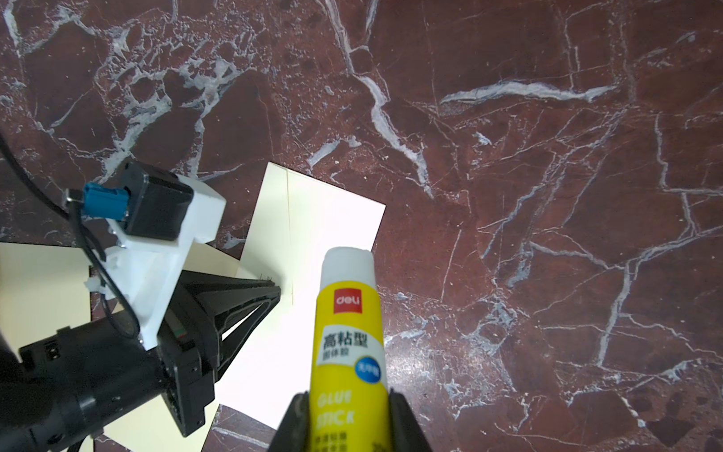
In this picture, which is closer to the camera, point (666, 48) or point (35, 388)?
point (35, 388)

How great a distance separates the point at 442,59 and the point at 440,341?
8.78 inches

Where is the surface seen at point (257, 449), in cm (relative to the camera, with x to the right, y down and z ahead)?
(-10.1, 20.4, 28.1)

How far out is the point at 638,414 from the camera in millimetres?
255

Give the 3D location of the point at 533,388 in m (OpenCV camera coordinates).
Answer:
(0.147, 0.130, 0.260)

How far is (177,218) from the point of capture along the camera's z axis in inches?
6.29

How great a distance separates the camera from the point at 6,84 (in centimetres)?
28.8

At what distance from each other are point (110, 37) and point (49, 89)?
82mm

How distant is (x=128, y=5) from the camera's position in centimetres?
27.5

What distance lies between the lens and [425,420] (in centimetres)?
26.8

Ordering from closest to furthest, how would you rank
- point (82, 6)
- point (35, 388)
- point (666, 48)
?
point (35, 388) < point (666, 48) < point (82, 6)

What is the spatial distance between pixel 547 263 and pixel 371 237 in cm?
14.7

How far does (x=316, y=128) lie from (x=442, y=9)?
0.444 feet

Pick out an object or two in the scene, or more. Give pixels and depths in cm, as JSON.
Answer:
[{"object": "glue stick", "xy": [349, 335], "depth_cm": 9.4}, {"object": "tabletop", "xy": [573, 205], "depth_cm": 25.3}]

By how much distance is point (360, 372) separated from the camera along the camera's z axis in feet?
0.283

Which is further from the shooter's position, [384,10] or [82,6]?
[82,6]

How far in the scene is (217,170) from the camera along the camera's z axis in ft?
0.900

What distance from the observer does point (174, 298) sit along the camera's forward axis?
190 millimetres
